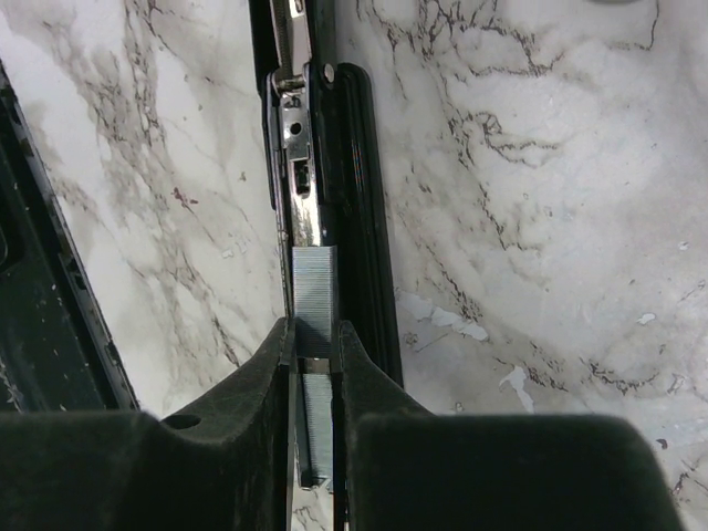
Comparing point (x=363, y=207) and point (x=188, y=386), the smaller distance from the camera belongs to point (x=363, y=207).
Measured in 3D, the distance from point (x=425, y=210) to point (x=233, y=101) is 92 millimeters.
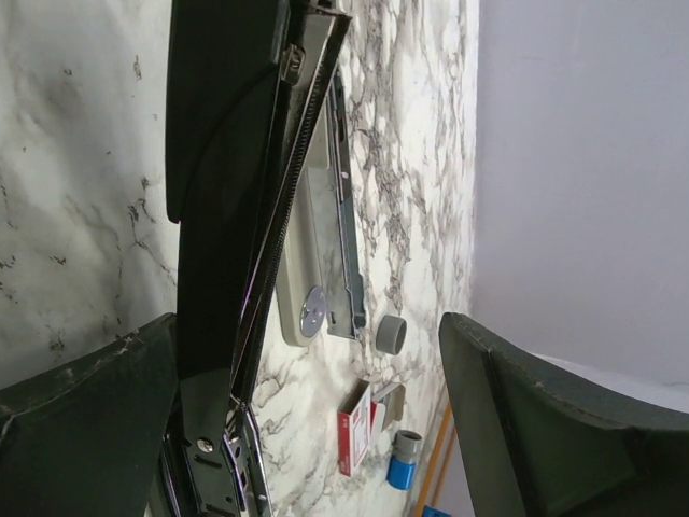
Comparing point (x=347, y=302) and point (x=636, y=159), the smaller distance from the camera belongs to point (x=347, y=302).
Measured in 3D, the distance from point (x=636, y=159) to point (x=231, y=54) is 647 millimeters.
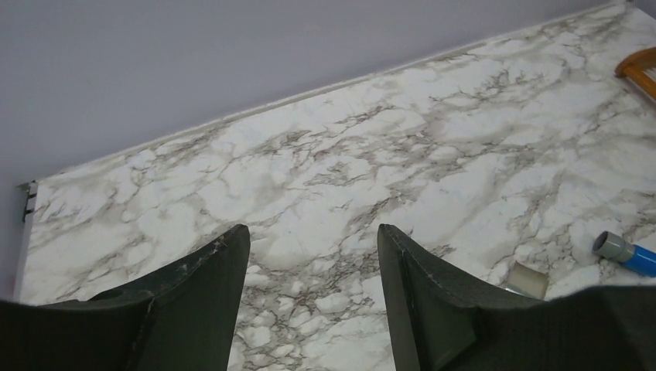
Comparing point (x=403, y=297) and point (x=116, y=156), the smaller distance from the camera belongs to point (x=403, y=297).
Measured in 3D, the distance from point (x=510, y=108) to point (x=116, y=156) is 638 millimeters.
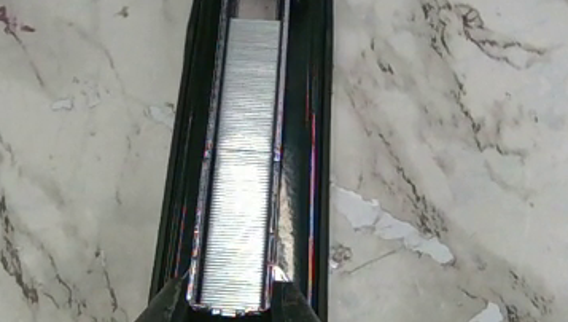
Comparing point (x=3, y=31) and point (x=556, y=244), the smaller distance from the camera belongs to point (x=556, y=244).
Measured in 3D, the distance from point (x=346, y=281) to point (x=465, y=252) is 30 millimeters.
